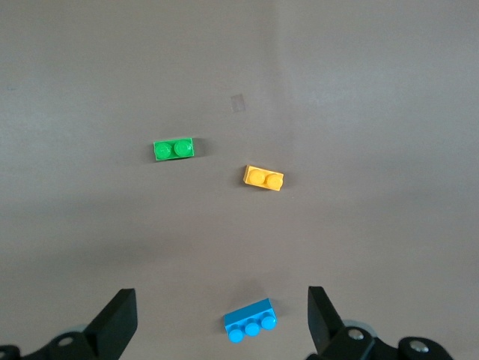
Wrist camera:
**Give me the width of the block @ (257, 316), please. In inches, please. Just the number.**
2.1

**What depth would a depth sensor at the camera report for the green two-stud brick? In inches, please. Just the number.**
18.3

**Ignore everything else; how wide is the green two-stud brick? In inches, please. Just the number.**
1.2

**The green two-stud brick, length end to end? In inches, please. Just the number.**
2.4

